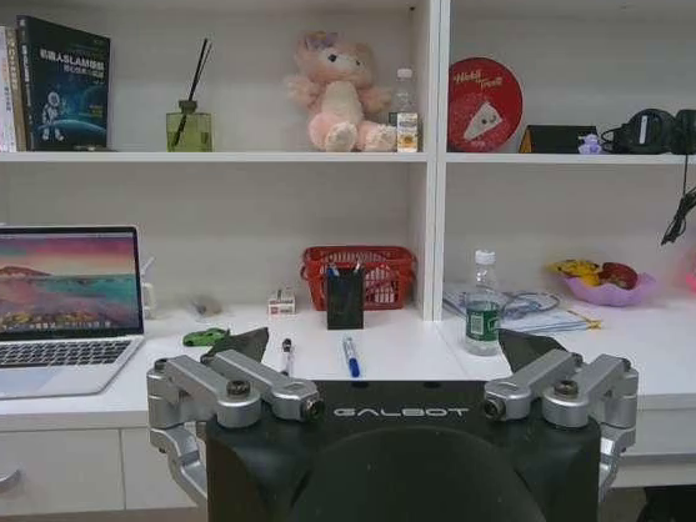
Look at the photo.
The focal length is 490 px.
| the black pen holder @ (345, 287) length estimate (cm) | 11.7 |
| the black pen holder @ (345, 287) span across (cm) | 7.0 |
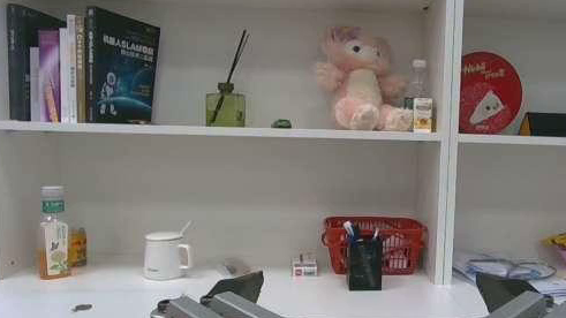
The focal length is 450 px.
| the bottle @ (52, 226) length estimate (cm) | 20.2 |
